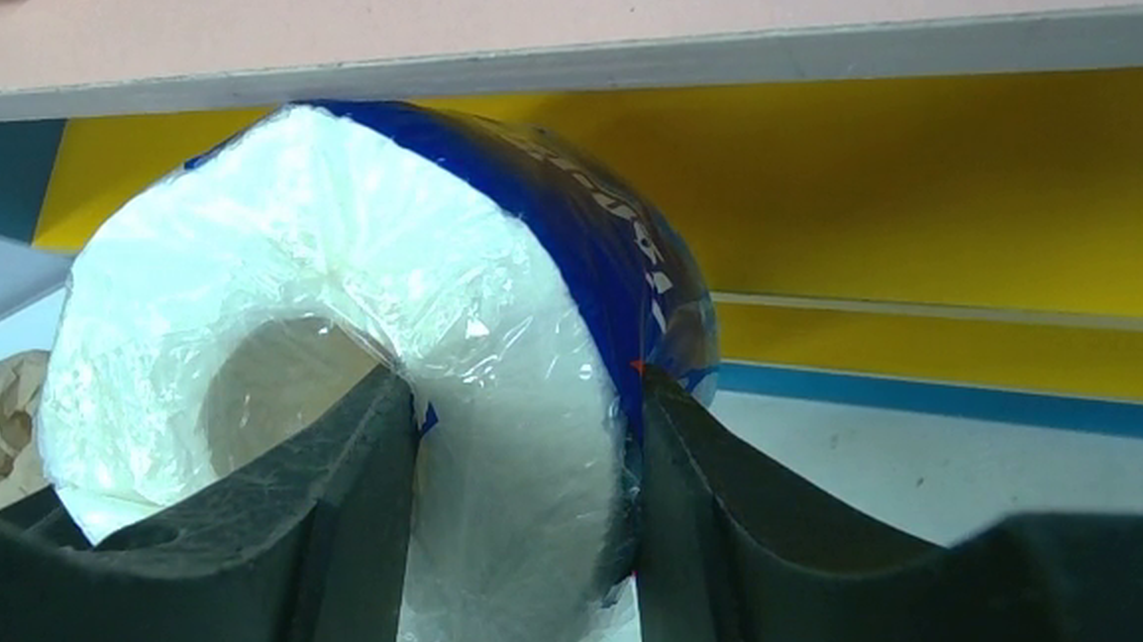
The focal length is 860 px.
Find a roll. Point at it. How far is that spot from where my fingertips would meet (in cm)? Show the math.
Where the fingertips would meet: pixel (518, 374), depth ≈ 14.9 cm
Roll: pixel (393, 234), depth ≈ 12.7 cm
Forward = object depth − fingertip depth = 12.7 − 14.9 = -2.2 cm
Right of the fingertips ≈ -1.8 cm
Down from the fingertips ≈ -2.3 cm
Straight-line distance = √(forward² + right² + down²) = √((-2.2)² + (-1.8)² + (-2.3)²) = 3.7 cm
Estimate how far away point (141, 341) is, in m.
0.143
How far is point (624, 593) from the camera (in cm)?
12.6
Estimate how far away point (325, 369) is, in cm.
14.9
